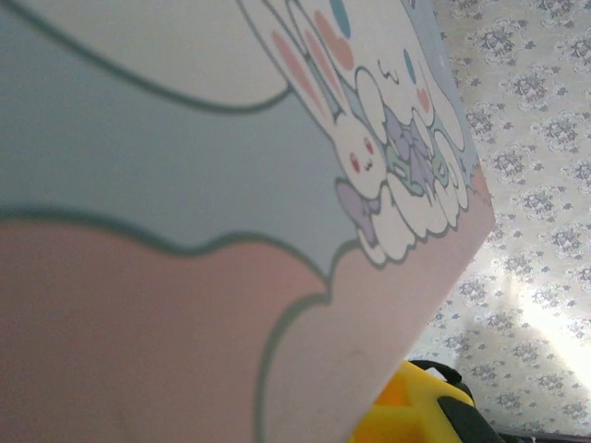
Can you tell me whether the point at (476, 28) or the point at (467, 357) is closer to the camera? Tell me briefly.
Looks like the point at (476, 28).
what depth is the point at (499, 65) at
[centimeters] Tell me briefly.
Its depth is about 54.1 cm.
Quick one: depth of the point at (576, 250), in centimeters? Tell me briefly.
Its depth is about 61.7 cm.
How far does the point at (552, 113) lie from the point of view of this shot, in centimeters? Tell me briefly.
About 55.4 cm from the camera.
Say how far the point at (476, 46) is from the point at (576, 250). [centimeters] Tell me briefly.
Roughly 38.5 cm.
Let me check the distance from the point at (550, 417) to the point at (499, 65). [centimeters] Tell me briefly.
I'd say 69.0 cm.
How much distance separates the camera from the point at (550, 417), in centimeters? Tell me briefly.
The camera is 72.5 cm from the point at (550, 417).
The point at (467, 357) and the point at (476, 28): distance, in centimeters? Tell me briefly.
Just about 57.9 cm.
